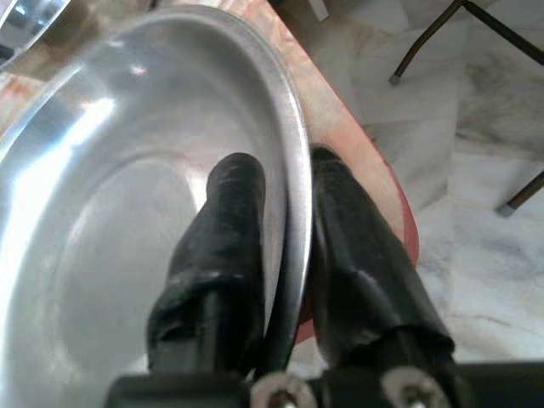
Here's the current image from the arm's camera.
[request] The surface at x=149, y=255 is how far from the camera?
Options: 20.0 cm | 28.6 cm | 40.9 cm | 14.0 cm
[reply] 14.0 cm
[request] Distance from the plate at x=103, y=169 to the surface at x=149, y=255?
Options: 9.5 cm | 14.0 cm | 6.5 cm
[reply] 6.5 cm
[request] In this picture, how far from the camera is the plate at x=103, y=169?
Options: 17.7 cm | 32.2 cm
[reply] 17.7 cm
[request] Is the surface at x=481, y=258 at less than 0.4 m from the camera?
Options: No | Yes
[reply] No
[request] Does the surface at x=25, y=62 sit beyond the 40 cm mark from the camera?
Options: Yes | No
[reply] No
